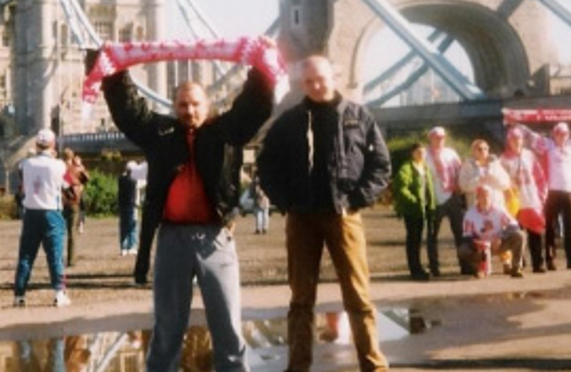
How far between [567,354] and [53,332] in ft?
11.9

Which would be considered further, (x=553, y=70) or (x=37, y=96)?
(x=37, y=96)

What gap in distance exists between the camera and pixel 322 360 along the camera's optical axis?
6560 millimetres

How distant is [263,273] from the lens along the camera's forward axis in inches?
499

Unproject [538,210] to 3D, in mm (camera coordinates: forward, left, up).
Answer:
(11529, -2631, -248)

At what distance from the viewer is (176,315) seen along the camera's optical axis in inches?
206

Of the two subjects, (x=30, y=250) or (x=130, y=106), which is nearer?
(x=130, y=106)

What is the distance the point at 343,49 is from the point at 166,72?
14.3m

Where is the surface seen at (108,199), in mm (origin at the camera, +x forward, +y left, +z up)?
(31120, 5025, -387)

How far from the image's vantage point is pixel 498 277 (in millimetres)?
11262

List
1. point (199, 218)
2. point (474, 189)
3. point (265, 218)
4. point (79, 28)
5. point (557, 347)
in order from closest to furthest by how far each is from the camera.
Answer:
point (199, 218)
point (557, 347)
point (474, 189)
point (265, 218)
point (79, 28)

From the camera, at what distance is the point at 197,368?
6476 millimetres

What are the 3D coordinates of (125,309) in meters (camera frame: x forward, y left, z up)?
(9.33, 1.35, -1.05)

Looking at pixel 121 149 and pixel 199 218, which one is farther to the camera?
pixel 121 149

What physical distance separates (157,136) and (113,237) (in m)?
16.5

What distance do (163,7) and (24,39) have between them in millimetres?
9940

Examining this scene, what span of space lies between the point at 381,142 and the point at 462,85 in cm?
4784

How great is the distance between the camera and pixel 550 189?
471 inches

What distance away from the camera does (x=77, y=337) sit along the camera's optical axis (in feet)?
25.5

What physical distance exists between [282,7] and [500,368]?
196ft

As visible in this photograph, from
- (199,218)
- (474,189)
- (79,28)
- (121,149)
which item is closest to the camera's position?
(199,218)

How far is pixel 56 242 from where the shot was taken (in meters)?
9.70

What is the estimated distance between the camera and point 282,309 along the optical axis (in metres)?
9.07
